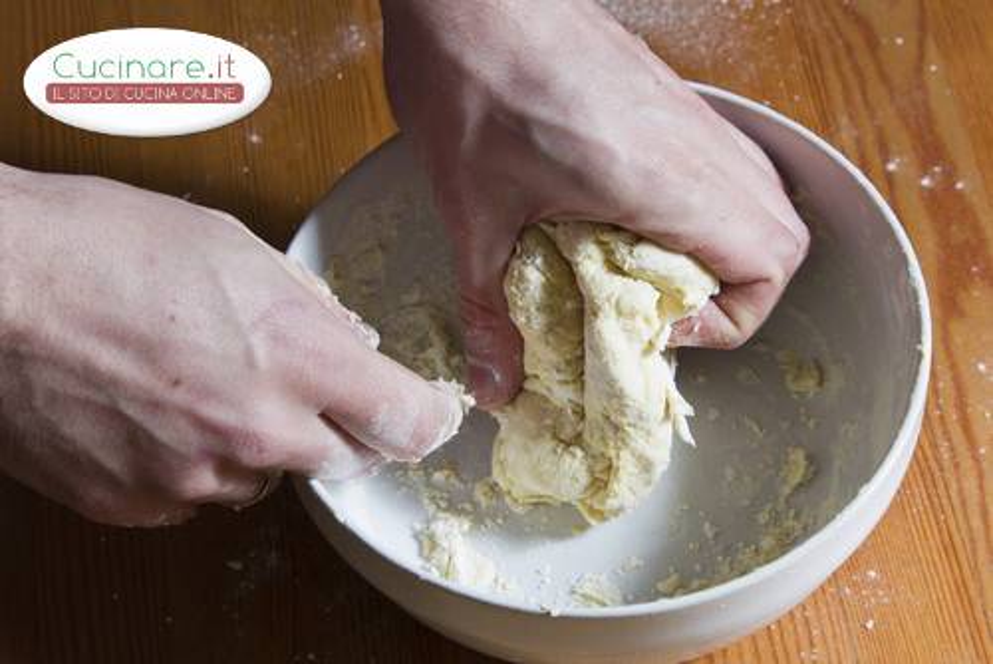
Which of the point at (138, 166) and the dough seen at (592, 368) is at the greater distance from the camera?
A. the dough seen at (592, 368) B. the point at (138, 166)
B

Tell me how far into the scene the bowl rim seen at (809, 541) sits, measured from the camera.
A. 42.5 cm B. 141.0 cm C. 23.3 cm D. 77.4 cm
D

Between the dough seen at (592, 368) and the point at (138, 166), how far is it?
A. 41.9 cm B. 28.4 cm
B

